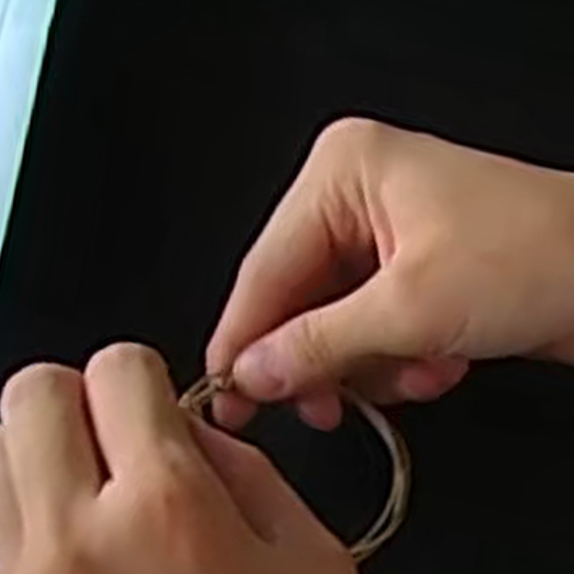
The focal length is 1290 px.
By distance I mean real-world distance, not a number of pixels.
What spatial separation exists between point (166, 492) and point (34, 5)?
0.774 ft

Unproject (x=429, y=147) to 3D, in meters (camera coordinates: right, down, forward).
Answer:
(0.039, -0.038, 0.351)

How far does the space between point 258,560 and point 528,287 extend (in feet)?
0.344

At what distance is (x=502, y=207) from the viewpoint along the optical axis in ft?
1.092

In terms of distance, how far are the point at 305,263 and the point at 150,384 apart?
0.084 m

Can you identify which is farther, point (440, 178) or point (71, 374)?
point (440, 178)

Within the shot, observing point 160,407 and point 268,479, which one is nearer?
point 160,407

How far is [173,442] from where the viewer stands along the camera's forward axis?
27.5cm

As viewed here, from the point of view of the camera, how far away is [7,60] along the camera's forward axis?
1.396 ft

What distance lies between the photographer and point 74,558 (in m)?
0.258

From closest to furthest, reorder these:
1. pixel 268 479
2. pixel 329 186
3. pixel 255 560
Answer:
pixel 255 560, pixel 268 479, pixel 329 186

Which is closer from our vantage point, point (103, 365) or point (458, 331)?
point (103, 365)

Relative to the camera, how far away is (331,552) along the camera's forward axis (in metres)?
0.302

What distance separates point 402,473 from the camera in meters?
0.355

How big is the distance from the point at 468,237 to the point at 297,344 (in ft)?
0.183

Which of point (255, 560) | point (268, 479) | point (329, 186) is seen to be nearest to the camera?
point (255, 560)

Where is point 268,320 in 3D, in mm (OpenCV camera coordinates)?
(-5, 9, 359)

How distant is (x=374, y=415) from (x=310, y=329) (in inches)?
1.40

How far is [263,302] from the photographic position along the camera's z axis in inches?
14.17

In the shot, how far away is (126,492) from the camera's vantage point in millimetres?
263

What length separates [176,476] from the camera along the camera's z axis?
267 mm

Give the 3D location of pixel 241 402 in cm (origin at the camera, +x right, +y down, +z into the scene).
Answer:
(-1.3, 3.2, 35.9)
